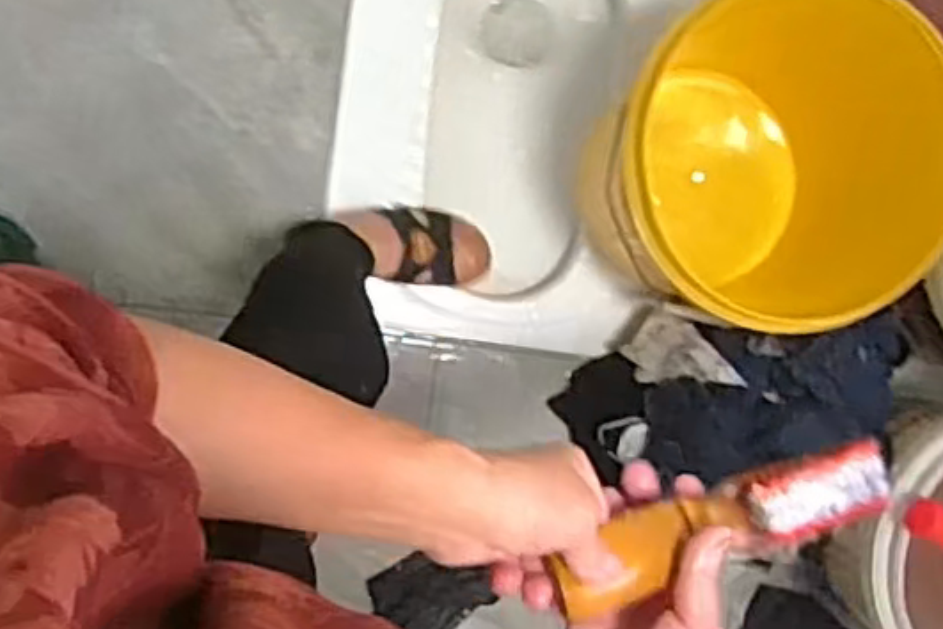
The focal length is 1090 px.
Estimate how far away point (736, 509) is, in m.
0.56
